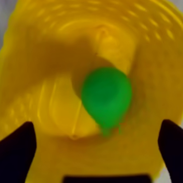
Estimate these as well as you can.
| farther of the point at column 11, row 88 and the point at column 69, row 14 | The point at column 69, row 14 |
| lens-to-yellow basket at pixel column 166, row 58 distance | 20.7 centimeters |
| camera depth of the point at column 138, row 81 | 25.3 centimeters |
| farthest of the point at column 114, row 45 and the point at column 68, row 10 | The point at column 114, row 45 |
| the point at column 45, row 33 camera range | 22.7 centimeters |
